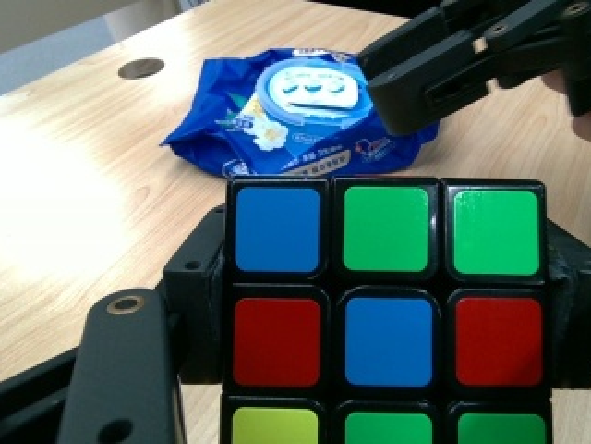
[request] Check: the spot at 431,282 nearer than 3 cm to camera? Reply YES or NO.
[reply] NO
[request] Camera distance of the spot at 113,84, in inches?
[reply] about 16.8 in
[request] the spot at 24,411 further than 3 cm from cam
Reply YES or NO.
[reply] YES
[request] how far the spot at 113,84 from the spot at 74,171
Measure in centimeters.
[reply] about 14.3 cm
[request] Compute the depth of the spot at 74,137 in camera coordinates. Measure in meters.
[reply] about 0.361 m
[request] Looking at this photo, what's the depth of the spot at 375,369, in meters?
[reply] about 0.073 m
